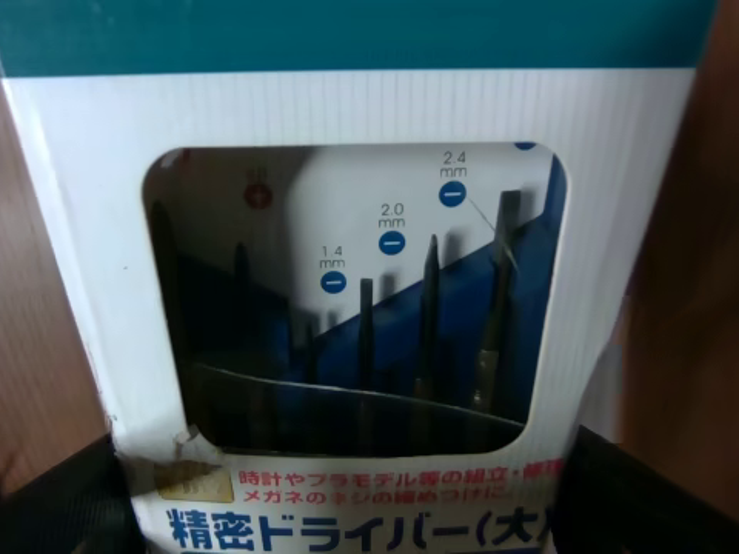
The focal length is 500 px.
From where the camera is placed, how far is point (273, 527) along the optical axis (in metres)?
0.08

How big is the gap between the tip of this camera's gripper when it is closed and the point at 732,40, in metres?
0.24

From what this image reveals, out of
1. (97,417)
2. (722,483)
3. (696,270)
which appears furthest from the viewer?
(97,417)

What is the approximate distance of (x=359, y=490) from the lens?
0.08 meters

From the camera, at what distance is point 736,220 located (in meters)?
0.24

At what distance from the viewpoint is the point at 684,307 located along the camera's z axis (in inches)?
10.00

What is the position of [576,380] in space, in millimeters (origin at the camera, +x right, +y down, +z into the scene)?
(30, 15, 74)

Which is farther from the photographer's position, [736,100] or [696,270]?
[696,270]

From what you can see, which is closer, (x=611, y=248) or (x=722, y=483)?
(x=611, y=248)

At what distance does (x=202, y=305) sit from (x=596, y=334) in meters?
0.06

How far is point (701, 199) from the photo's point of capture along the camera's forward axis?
0.24m

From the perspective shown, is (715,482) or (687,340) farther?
(715,482)

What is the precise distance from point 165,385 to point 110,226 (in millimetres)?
24

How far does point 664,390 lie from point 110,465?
0.902ft

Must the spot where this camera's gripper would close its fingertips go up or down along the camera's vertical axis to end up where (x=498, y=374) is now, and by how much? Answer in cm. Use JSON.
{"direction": "up", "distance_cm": 2.0}

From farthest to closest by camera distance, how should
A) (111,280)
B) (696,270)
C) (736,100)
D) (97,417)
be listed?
(97,417) → (696,270) → (736,100) → (111,280)

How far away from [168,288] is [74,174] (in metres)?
0.02

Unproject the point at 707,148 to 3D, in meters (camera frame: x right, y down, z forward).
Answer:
(0.152, -0.058, 0.231)

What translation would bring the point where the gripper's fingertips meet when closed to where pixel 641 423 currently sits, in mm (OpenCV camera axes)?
(151, 45, 181)

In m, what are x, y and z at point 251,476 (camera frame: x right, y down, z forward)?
(-0.018, 0.030, 0.075)

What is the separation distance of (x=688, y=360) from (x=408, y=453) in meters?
0.24

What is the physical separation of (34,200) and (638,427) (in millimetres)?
356

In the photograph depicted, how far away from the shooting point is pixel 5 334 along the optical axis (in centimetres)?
30.0

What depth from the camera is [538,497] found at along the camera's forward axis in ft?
0.27

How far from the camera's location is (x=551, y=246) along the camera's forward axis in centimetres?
6.7

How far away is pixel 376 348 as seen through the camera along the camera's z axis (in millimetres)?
76

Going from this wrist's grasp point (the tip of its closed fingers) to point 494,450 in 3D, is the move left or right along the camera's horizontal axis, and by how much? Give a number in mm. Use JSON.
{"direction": "right", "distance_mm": 24}
